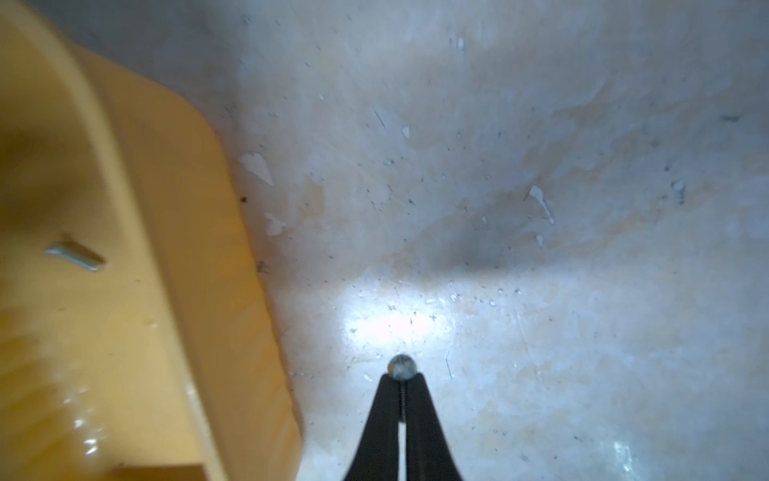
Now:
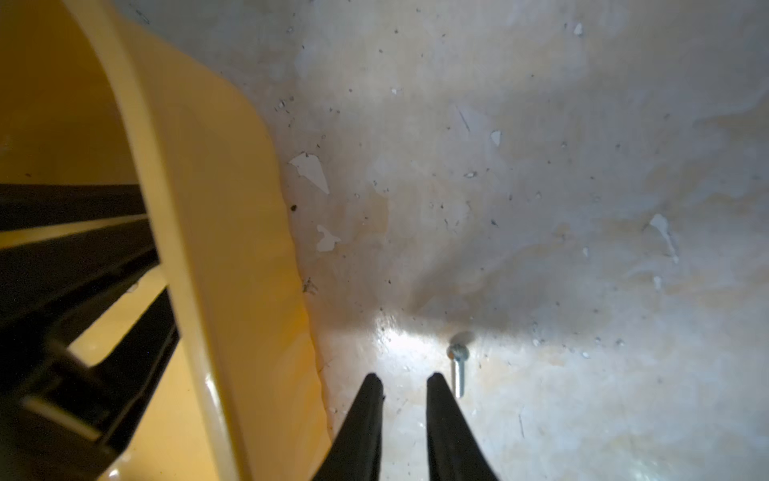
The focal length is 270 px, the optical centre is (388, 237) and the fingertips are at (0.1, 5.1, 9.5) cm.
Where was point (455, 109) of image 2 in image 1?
[372, 109]
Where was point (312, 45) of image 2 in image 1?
[248, 60]
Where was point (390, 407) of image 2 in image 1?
[341, 365]
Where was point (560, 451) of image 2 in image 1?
[481, 386]
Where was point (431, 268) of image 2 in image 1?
[364, 242]
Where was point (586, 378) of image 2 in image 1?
[495, 322]
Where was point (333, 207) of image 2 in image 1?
[278, 197]
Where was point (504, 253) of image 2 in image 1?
[421, 225]
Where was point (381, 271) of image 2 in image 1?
[323, 248]
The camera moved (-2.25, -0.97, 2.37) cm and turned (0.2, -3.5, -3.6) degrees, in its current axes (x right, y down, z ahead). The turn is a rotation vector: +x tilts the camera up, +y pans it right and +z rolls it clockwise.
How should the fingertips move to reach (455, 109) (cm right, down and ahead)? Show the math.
In image 1: (372, 109)
Lens distortion: small
Corrected for the turn = (372, 109) rotated by (-0.2, 3.5, 3.6) degrees = (397, 110)
Shift in x = 397 − 455 = -58 px
Pixels from centre = 397 − 388 = 9 px
Depth = (focal length × move right − pixels from centre × move ahead) ÷ shift = (270 × (-2.25) − 9 × 2.37) ÷ (-58) = (-607.5 − 21.33) ÷ (-58) = -628.83 ÷ (-58) = 10.8 cm
Right of the camera ≈ 2.7 cm
Down from the camera ≈ -4.8 cm
Offset = (right, down, depth) − fingertips = (2.7, -4.8, 10.8) − (0.1, 5.1, 9.5) = (2.6, -9.9, 1.3) cm
Between the fingers? no
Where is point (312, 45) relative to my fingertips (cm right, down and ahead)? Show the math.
In image 1: (248, 60)
Lens distortion: small
Corrected for the turn = (248, 60) rotated by (-0.2, 3.5, 3.6) degrees = (279, 59)
Shift in x = 279 − 312 = -33 px
Pixels from centre = 279 − 388 = -109 px
Depth = (focal length × move right − pixels from centre × move ahead) ÷ shift = (270 × (-2.25) − (-109) × 2.37) ÷ (-33) = (-607.5 − (-258.33)) ÷ (-33) = -349.17 ÷ (-33) = 10.6 cm
Right of the camera ≈ -3.0 cm
Down from the camera ≈ -7.1 cm
Offset = (right, down, depth) − fingertips = (-3.0, -7.1, 10.6) − (0.1, 5.1, 9.5) = (-3.1, -12.2, 1.1) cm
Between the fingers? no
